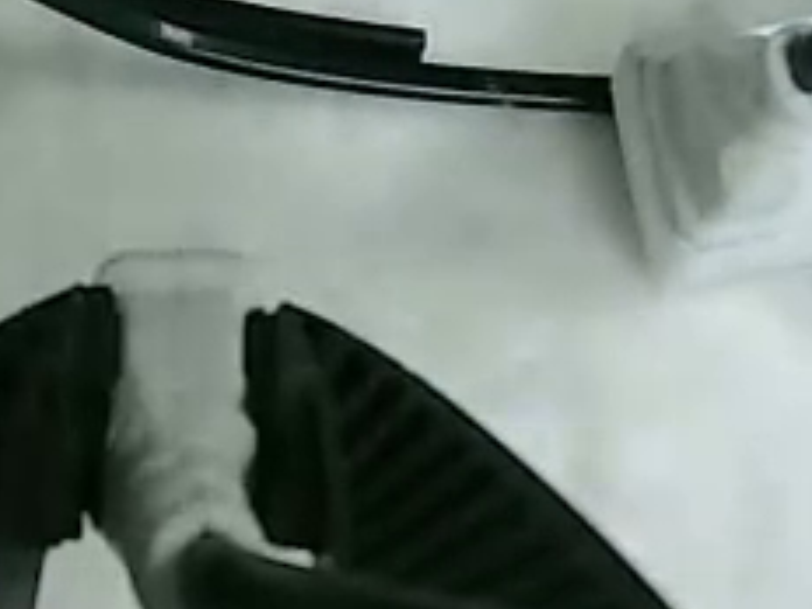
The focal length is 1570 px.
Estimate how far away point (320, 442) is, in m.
0.117
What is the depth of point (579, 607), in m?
0.098
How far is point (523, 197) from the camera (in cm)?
20.8
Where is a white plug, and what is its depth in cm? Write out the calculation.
Location: (166, 442)
Opposite edges: (105, 454), (249, 452)
Size in pixels = sqrt((249 - 105)**2 + (454 - 452)**2) = 144 px
True size ~ 1.2 cm
Depth = focal length * true size / size in pixels = 1570 * 1.2 / 144 = 13.1 cm
